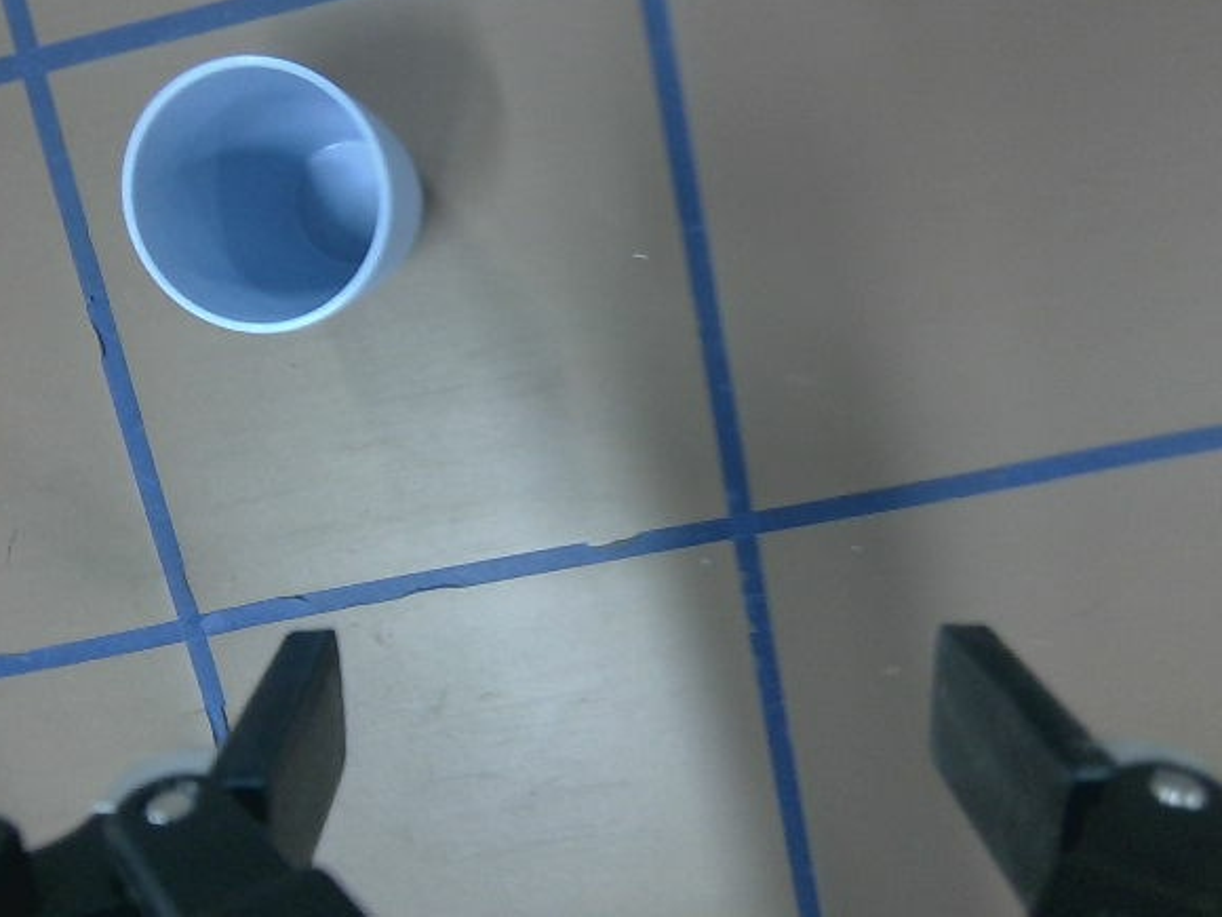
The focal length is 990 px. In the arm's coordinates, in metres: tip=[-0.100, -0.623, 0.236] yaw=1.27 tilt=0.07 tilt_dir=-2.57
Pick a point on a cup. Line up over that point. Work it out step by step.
Cup: at (268, 194)
Where the gripper would land: (637, 403)
Gap right in the image ≈ -0.138 m
Gap up in the image ≈ 0.085 m
Image right, in the arm's axes = (cos(yaw), sin(yaw)) = (cos(1.27), sin(1.27)) = (0.296, 0.955)
Image up, in the arm's axes = (-sin(yaw), cos(yaw)) = (-0.955, 0.296)
Move = gap right * image right + gap up * image up = -0.138 * (0.296, 0.955) + 0.085 * (-0.955, 0.296) = (-0.122, -0.107) m
Goal = tip + move = (-0.100, -0.623) + (-0.122, -0.107) = (-0.222, -0.730) m
Distance to move = sqrt((-0.122)^2 + (-0.107)^2) = 0.162 m
Lined up before the move (within 0.02 m)? 0.162 >= 0.02, so no
